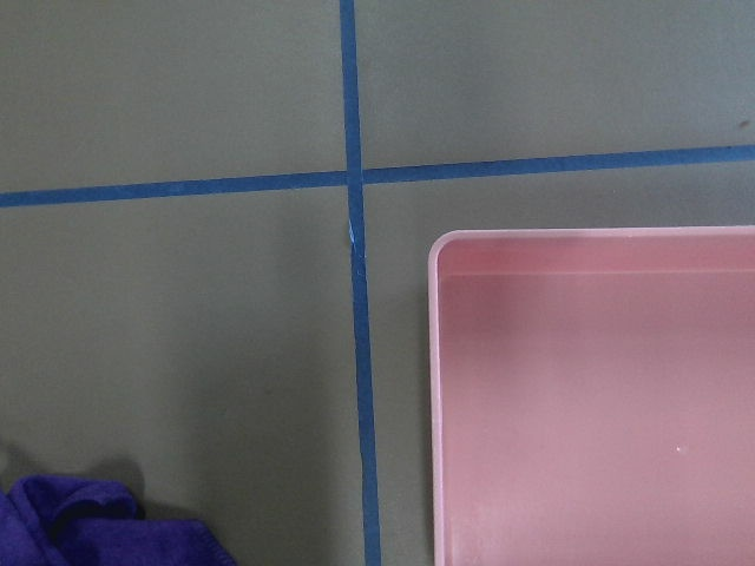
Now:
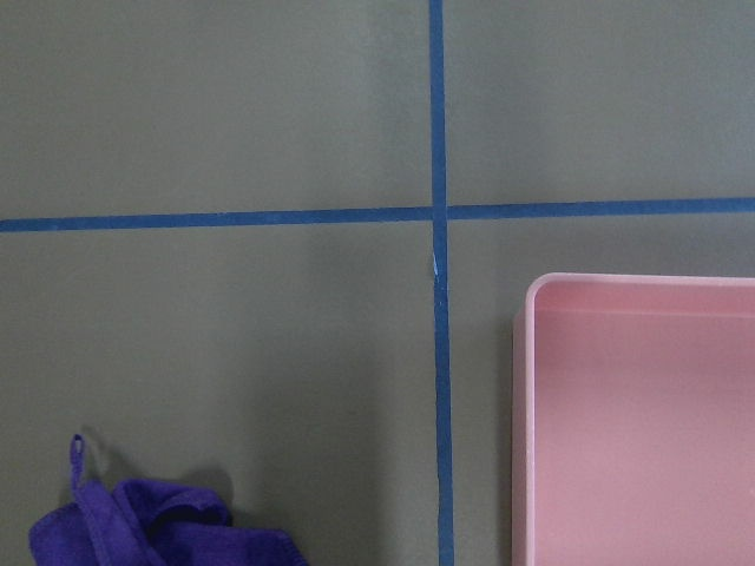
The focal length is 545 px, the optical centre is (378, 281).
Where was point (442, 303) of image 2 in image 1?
[360, 272]
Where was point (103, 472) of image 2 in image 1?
[2, 470]
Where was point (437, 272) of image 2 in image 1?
[353, 240]
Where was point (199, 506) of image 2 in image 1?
[102, 500]
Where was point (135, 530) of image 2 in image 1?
[33, 529]
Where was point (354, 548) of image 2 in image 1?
[275, 534]
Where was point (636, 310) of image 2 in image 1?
[559, 271]
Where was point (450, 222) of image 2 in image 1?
[365, 186]
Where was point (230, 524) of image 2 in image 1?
[142, 517]
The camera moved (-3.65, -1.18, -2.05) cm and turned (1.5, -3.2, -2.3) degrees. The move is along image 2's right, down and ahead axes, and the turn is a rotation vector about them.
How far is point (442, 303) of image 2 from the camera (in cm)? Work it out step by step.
Same point in image 1: (360, 272)
Lens distortion: small
With the camera's turn undone = (360, 272) rotated by (-1.5, 3.2, 2.3) degrees = (391, 286)
Shift in x = 391 − 442 = -51 px
Pixels from centre = 391 − 378 = 13 px
Depth = (focal length × move right − pixels from centre × move ahead) ÷ shift = (545 × (-3.65) − 13 × (-2.05)) ÷ (-51) = (-1989.25 − (-26.65)) ÷ (-51) = -1962.6 ÷ (-51) = 38.5 cm
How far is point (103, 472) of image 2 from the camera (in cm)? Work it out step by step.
Same point in image 1: (2, 470)
Lens distortion: small
With the camera's turn undone = (2, 470) rotated by (-1.5, 3.2, 2.3) degrees = (35, 465)
Shift in x = 35 − 103 = -68 px
Pixels from centre = 35 − 378 = -343 px
Depth = (focal length × move right − pixels from centre × move ahead) ÷ shift = (545 × (-3.65) − (-343) × (-2.05)) ÷ (-68) = (-1989.25 − 703.15) ÷ (-68) = -2692.4 ÷ (-68) = 39.6 cm
